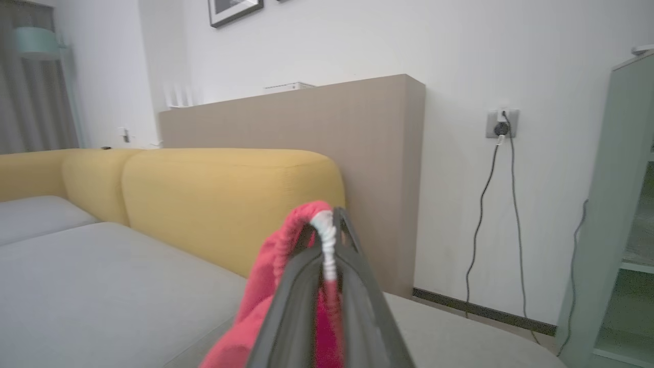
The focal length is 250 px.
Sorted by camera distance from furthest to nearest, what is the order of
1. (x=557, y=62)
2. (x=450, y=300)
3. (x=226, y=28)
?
1. (x=226, y=28)
2. (x=450, y=300)
3. (x=557, y=62)

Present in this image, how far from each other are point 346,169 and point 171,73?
1434mm

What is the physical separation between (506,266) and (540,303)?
17.3 cm

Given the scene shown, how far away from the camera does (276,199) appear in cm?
67.1

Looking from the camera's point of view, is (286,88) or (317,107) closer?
(317,107)

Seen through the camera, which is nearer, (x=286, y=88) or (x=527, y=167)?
(x=527, y=167)

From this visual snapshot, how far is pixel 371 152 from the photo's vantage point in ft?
2.72

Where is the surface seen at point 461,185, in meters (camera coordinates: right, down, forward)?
(0.506, -0.038, 0.944)

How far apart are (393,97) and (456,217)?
1.776 feet

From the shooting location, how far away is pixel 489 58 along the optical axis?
2.652ft

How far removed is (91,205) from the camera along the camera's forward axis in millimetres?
1543

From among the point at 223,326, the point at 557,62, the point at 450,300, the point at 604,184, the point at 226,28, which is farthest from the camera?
the point at 226,28

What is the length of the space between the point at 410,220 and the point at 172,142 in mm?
1433

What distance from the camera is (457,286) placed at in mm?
1038

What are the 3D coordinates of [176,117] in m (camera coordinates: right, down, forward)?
(-0.871, -0.449, 1.418)

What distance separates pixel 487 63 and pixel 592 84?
29.8cm

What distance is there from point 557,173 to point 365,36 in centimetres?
85.4

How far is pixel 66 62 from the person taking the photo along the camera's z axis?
89.53 inches

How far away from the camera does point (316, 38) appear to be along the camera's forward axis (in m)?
1.12

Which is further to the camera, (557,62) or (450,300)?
(450,300)

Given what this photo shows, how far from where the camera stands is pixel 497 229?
91.2cm

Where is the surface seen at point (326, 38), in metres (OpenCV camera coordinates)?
(-0.007, -0.702, 1.099)

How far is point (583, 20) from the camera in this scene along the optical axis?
66.5cm
